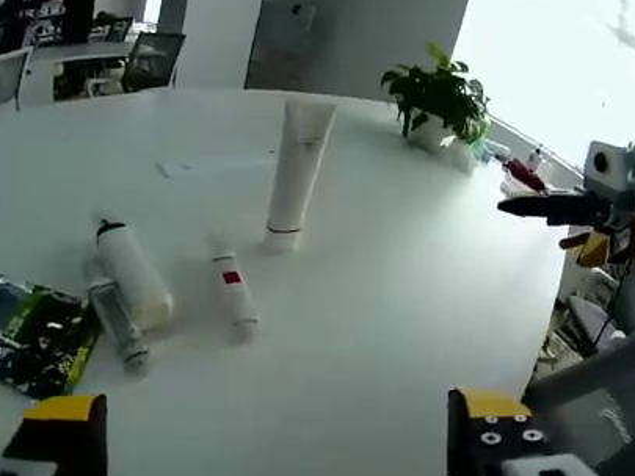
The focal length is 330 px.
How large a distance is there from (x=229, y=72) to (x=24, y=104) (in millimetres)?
1866

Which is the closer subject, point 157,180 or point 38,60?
point 157,180

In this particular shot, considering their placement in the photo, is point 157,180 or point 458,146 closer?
point 157,180

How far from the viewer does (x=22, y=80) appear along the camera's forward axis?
1.062 metres

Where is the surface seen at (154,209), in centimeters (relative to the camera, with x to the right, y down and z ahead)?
(-22.3, -4.1, 41.4)

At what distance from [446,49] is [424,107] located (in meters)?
1.734

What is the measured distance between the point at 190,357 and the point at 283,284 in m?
0.140

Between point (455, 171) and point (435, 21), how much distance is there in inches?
78.62

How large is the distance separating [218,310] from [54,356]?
0.555ft

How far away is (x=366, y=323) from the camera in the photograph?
354mm

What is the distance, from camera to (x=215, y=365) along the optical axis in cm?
26.2

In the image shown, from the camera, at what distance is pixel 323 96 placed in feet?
4.602

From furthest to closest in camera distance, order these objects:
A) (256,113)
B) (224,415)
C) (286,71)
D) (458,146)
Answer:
1. (286,71)
2. (458,146)
3. (256,113)
4. (224,415)

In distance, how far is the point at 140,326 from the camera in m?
0.248

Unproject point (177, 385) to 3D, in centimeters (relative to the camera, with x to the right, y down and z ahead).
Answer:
(-11.2, 12.3, 23.5)

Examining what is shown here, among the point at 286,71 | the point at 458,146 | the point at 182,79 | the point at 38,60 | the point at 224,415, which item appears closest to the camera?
the point at 224,415

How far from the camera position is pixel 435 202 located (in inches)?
27.43

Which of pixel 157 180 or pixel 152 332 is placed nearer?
pixel 152 332

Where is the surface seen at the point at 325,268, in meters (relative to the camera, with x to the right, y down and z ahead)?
(0.010, 0.038, 0.413)

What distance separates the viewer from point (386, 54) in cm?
251.7

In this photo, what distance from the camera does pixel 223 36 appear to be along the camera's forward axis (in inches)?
96.95

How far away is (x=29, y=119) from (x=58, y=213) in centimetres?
52.8

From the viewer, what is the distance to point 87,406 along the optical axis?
0.251ft
